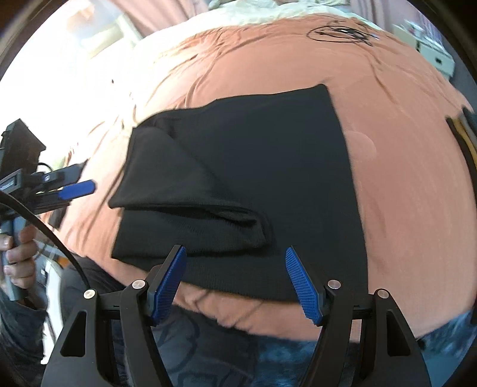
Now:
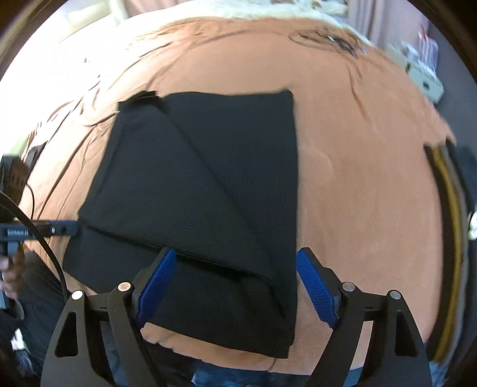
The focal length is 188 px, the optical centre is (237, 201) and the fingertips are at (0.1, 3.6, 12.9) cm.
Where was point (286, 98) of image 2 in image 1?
[322, 90]
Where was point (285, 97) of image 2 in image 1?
[321, 90]
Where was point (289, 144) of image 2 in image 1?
[335, 130]
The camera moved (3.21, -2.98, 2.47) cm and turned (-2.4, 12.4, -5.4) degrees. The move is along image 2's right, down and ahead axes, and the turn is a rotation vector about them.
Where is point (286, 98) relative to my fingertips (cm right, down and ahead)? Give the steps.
In image 1: (322, 90)
Lens distortion: too large to triangulate
Depth ~ 27.4 cm
Right of the camera ~ 8.3 cm
Down from the camera ~ -17.4 cm
From the fingertips = (right, down, depth) - fingertips = (8.3, -17.4, 27.4) - (0.1, 3.6, 12.9) = (8.2, -21.0, 14.5) cm
Between the fingers? no
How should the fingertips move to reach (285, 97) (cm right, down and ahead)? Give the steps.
In image 1: (321, 90)
Lens distortion: too large to triangulate
Depth ~ 27.5 cm
Right of the camera ~ 8.1 cm
Down from the camera ~ -17.6 cm
From the fingertips = (right, down, depth) - fingertips = (8.1, -17.6, 27.5) - (0.1, 3.6, 12.9) = (8.0, -21.2, 14.6) cm
Between the fingers? no
